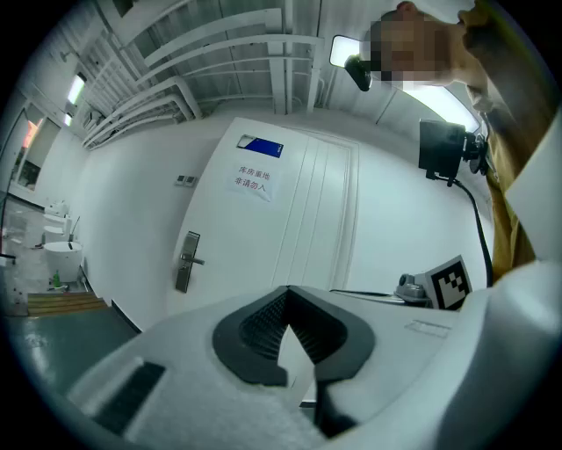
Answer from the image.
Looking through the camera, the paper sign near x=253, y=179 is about 738 mm away.
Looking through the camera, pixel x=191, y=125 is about 1033 mm away.
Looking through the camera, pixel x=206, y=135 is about 980 mm away.
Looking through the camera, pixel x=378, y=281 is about 677 mm away.
